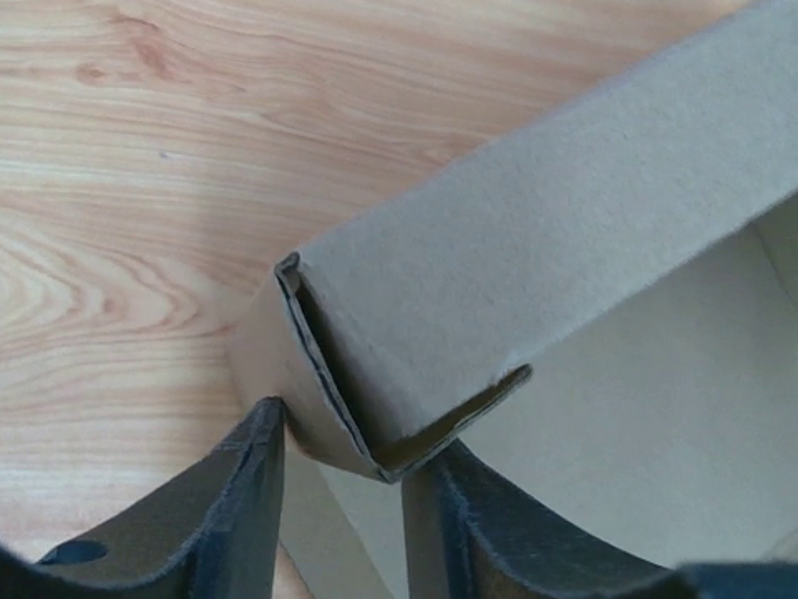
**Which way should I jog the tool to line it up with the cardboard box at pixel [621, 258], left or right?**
right

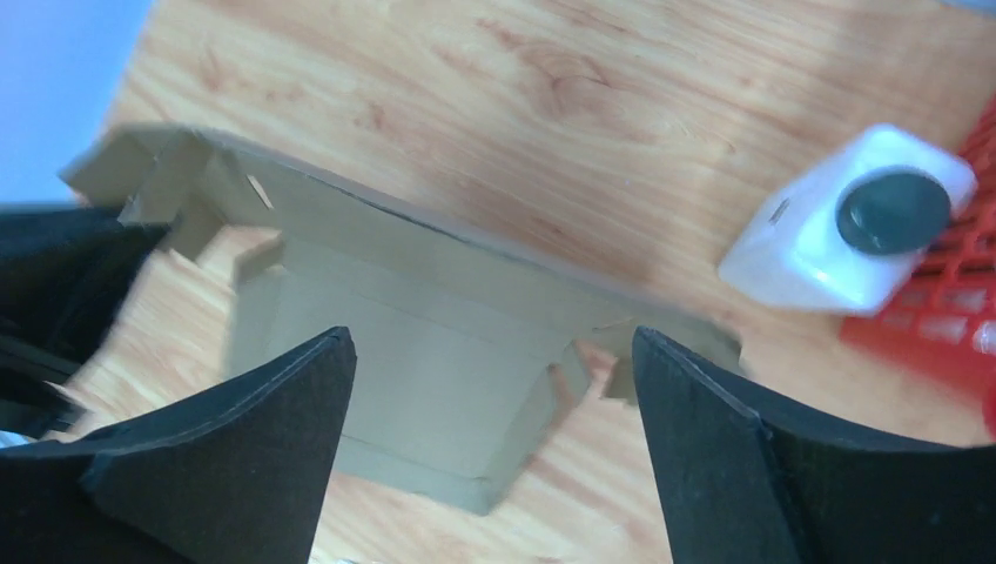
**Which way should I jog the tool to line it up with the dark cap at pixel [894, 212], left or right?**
right

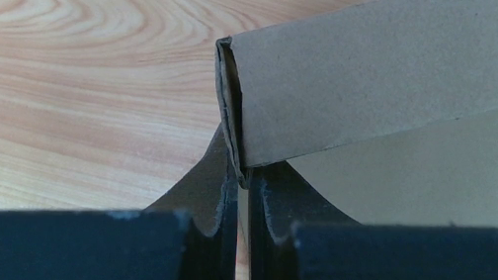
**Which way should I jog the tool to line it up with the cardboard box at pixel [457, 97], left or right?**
right

